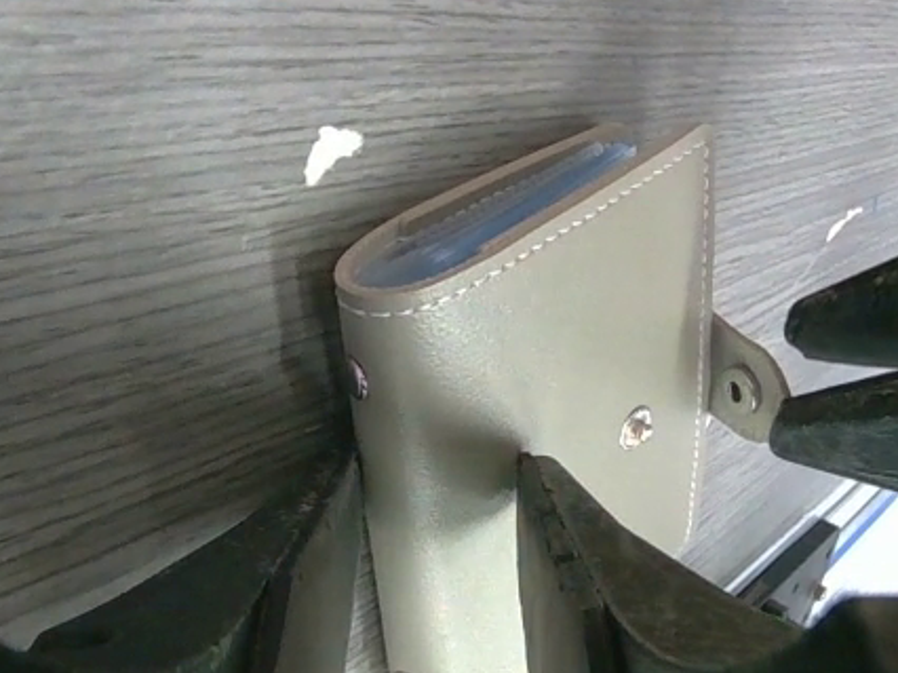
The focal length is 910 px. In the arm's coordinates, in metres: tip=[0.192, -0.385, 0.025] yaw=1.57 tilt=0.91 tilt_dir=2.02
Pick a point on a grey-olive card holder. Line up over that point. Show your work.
Grey-olive card holder: pixel (544, 325)
Spot straight below the gripper: (431, 471)
Gap right in the image ≈ 0.016 m
Gap up in the image ≈ 0.024 m
Image right, in the arm's axes = (cos(yaw), sin(yaw)) = (cos(1.57), sin(1.57)) = (0.001, 1.000)
Image up, in the arm's axes = (-sin(yaw), cos(yaw)) = (-1.000, 0.001)
Move = gap right × image right + gap up × image up = 0.016 × (0.001, 1.000) + 0.024 × (-1.000, 0.001) = (-0.024, 0.016) m
New position = tip + move = (0.192, -0.385) + (-0.024, 0.016) = (0.168, -0.369) m
Distance to move = √((-0.024)² + 0.016²) = 0.029 m
Lined up before the move (within 0.02 m)? 0.029 ≥ 0.02, so no
